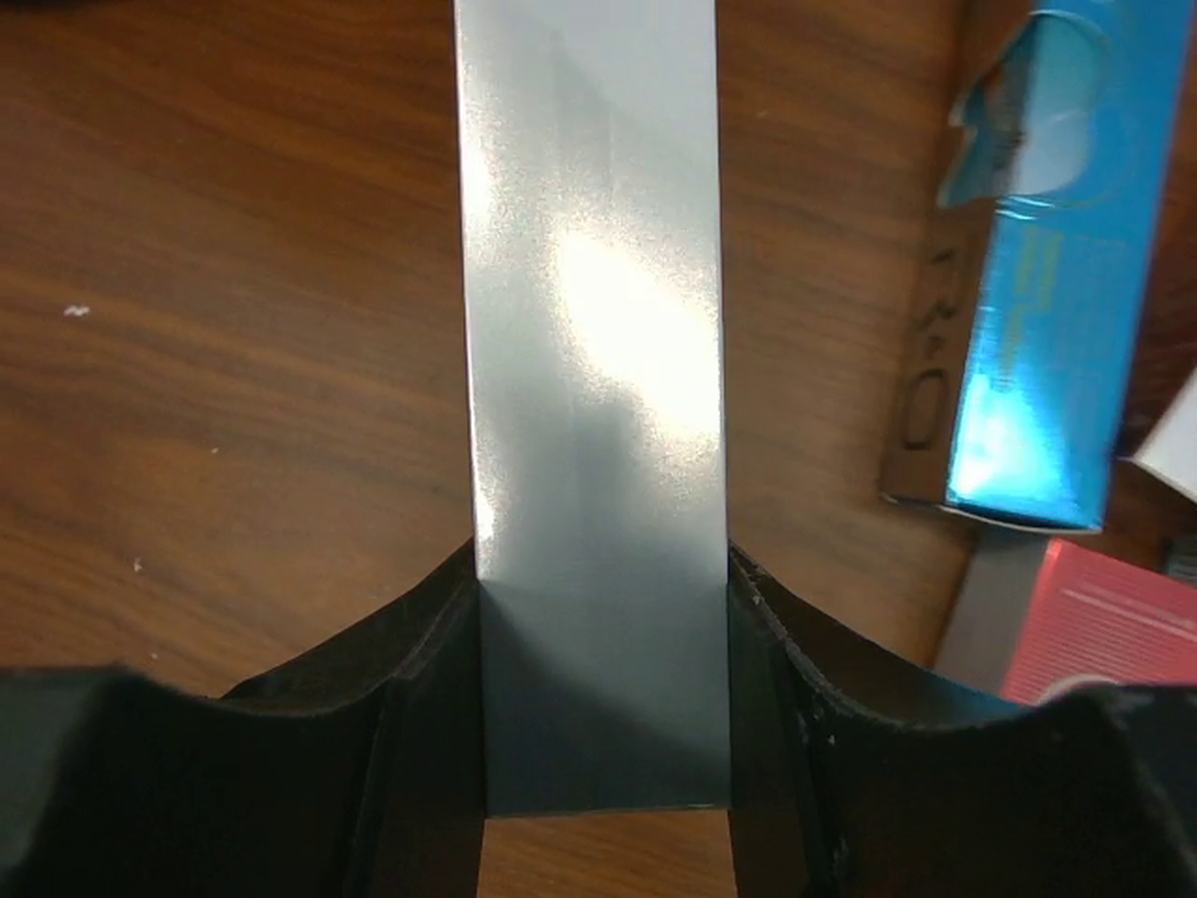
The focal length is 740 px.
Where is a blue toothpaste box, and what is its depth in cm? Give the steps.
Pixel: (1007, 410)
Edges: (929, 231), (1145, 271)
Size in pixels = √((1145 - 929)² + (271 - 231)²) = 220 px
True size ≈ 5.9 cm
Distance = focal length × true size / size in pixels = 740 × 5.9 / 220 = 19.8 cm
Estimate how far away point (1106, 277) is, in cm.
18.7
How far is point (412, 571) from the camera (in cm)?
24.0
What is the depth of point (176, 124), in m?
0.244
